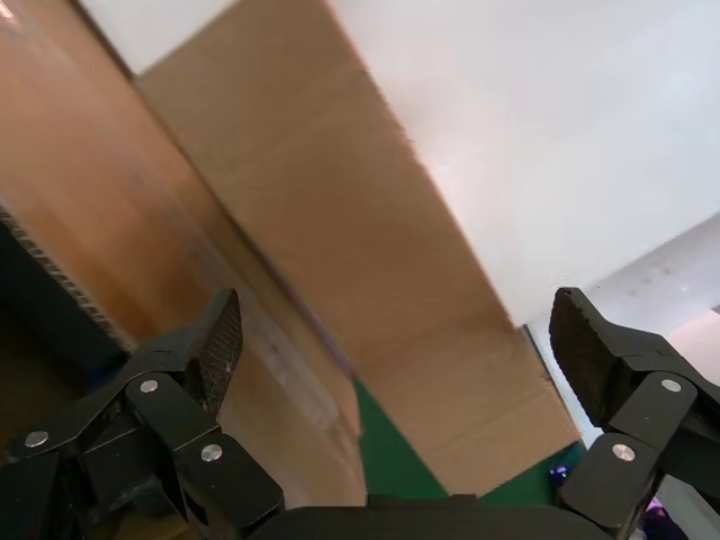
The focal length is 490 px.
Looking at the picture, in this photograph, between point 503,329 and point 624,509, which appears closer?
point 624,509

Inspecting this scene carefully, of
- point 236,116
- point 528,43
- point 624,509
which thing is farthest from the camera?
point 528,43

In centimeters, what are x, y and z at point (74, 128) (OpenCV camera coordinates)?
(-13.0, -6.5, 22.2)

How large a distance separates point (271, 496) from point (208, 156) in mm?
83

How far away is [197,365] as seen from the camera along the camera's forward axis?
0.120m

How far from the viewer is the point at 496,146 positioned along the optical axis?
37.7cm

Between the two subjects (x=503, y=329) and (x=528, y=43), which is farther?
(x=528, y=43)

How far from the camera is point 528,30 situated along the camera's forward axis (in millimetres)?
338

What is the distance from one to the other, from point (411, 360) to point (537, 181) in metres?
0.284

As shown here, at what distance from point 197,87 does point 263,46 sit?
0.018 m

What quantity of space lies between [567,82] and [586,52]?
0.074 feet

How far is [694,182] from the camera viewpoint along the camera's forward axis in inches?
16.16

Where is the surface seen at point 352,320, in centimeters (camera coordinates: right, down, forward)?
(-0.2, 1.6, 15.2)

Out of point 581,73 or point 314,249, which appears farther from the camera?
point 581,73

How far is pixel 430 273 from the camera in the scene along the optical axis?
0.487ft

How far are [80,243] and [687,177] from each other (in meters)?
0.445

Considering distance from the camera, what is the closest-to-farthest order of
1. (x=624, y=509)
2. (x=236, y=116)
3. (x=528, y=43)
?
(x=624, y=509) < (x=236, y=116) < (x=528, y=43)

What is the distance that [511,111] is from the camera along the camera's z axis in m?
0.366

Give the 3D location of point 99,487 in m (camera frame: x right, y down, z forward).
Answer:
(-0.052, 0.044, 0.097)

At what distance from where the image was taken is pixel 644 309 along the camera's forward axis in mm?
930

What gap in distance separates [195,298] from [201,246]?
0.047 m

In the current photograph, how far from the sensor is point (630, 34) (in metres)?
0.348

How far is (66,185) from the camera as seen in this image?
196mm
